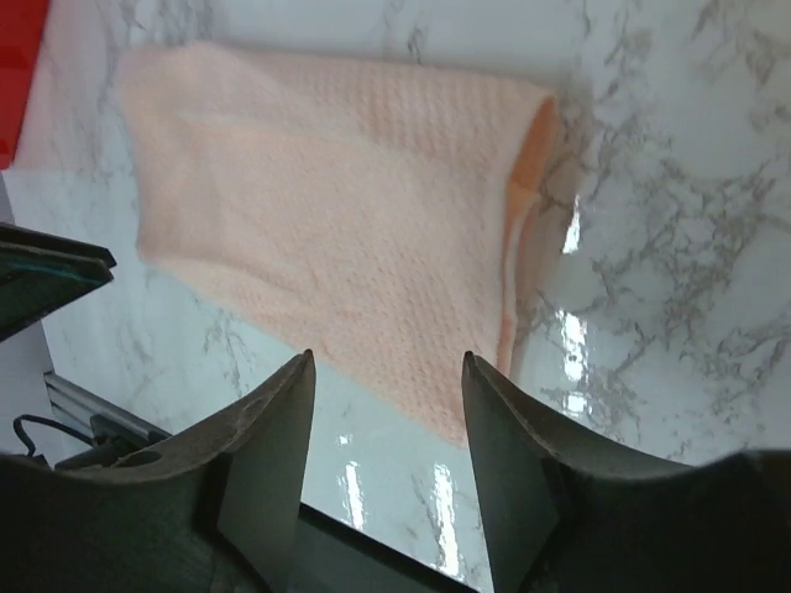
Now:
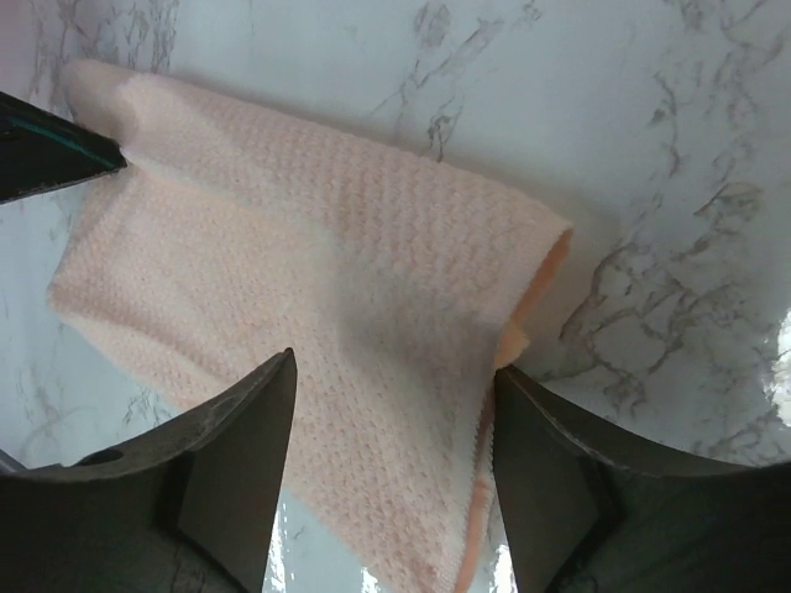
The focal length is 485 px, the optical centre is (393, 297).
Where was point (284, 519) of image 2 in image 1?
[335, 400]
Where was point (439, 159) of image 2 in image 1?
[418, 66]
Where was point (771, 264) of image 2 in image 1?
[664, 90]
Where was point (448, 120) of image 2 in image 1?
[421, 32]
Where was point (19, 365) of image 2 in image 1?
[117, 324]
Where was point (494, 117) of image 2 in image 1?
[455, 22]
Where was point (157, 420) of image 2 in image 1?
[229, 342]
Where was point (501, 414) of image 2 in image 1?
on the gripper
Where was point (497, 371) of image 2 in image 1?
on the gripper
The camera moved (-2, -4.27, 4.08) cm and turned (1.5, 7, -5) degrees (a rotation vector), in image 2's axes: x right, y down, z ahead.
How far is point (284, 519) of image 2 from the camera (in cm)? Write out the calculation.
Match in image 1: (335, 400)
Lens distortion: small
With the camera's turn undone = (335, 400) rotated by (-1.5, -7, 5) degrees = (264, 408)
Parallax in y = 408 - 519 = -111 px
Pixels from centre = 408 - 297 = 111 px
Depth = (focal length × move down - pixels from centre × move ahead) / parallax = (485 × (-4.27) - 111 × 4.08) / (-111) = (-2070.95 - 452.88) / (-111) = -2523.83 / (-111) = 22.7 cm
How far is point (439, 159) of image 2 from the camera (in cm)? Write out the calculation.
Match in image 1: (418, 66)
Lens distortion: small
With the camera's turn undone = (418, 66) rotated by (-1.5, -7, 5) degrees = (378, 82)
Parallax in y = 82 - 159 = -77 px
Pixels from centre = 82 - 297 = -215 px
Depth = (focal length × move down - pixels from centre × move ahead) / parallax = (485 × (-4.27) - (-215) × 4.08) / (-77) = (-2070.95 - (-877.2)) / (-77) = -1193.75 / (-77) = 15.5 cm
